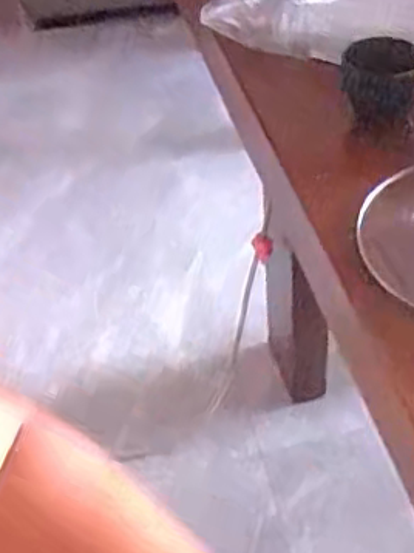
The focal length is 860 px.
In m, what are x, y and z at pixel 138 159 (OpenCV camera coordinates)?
(-0.155, -0.262, 1.935)

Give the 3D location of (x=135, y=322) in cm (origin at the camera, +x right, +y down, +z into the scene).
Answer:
(-12.5, 7.7, 155.1)

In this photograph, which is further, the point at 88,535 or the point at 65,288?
the point at 65,288

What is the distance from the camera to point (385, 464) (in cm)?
121.3

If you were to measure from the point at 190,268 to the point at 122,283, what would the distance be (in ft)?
0.441

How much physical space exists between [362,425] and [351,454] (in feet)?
0.142

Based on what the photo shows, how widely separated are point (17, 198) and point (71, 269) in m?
0.333

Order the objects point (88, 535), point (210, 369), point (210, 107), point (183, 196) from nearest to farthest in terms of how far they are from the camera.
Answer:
point (88, 535) → point (210, 369) → point (183, 196) → point (210, 107)

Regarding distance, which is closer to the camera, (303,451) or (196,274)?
(303,451)

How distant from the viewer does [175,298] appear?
1577 mm

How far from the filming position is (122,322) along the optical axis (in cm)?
155.4

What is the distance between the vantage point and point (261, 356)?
136.3 centimetres

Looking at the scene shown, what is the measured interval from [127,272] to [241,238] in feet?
0.772

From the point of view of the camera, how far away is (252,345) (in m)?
1.368

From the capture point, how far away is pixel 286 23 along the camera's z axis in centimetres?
71.8

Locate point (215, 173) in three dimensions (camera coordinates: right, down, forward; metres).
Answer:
(0.017, -0.211, 1.761)

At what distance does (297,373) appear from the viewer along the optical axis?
1.321 metres

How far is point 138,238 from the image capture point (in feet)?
5.581

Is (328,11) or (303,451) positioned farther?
(303,451)

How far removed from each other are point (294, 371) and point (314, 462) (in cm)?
13.5

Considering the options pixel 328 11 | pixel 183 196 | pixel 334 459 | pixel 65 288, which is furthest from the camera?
pixel 183 196

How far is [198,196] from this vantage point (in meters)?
1.732

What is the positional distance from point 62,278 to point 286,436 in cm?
51.2
